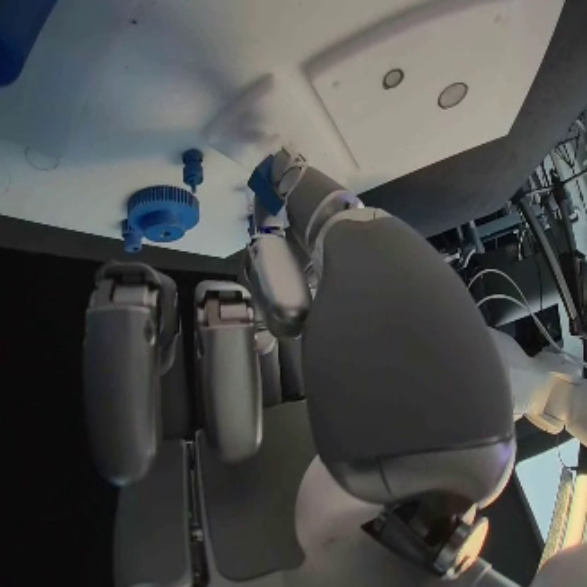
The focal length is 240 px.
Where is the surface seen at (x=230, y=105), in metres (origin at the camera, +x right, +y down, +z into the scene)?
(-0.035, -0.079, 0.110)

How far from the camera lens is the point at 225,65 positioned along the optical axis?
0.088 m

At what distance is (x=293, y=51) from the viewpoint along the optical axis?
8.8 cm

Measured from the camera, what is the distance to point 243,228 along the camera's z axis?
27.0 cm

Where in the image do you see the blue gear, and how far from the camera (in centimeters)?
(160,212), 16.8 centimeters

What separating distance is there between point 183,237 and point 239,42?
0.206 m

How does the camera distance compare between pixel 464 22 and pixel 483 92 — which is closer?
pixel 464 22

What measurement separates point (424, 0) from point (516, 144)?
246 millimetres

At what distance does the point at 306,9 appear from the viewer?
7.0 centimetres

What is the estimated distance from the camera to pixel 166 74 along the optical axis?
8.3 centimetres

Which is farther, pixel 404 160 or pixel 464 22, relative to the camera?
pixel 404 160

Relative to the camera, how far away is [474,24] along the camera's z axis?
63mm

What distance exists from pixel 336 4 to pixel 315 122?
0.212ft

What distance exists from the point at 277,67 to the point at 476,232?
129.0cm

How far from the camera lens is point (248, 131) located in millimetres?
124

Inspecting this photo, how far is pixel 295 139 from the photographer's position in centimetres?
13.7

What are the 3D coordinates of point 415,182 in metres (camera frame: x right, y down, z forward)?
(0.144, -0.104, 0.247)

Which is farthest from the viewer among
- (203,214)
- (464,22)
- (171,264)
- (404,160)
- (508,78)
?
(171,264)
